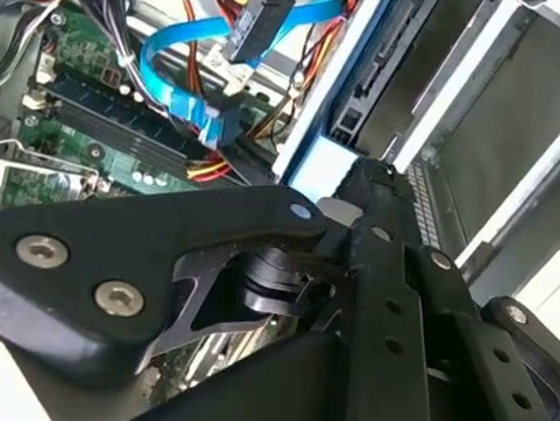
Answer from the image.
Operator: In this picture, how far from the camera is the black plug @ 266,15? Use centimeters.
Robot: The depth is 15.6 centimeters.
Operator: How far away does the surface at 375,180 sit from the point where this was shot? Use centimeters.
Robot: 14.6 centimeters from the camera.
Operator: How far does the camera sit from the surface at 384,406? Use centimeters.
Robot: Close to 6.8 centimeters.
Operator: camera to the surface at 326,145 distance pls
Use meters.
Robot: 0.201 meters, roughly.
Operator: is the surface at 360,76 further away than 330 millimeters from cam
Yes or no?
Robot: No.
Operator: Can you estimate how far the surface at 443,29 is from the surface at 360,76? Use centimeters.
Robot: Roughly 3.3 centimeters in a straight line.
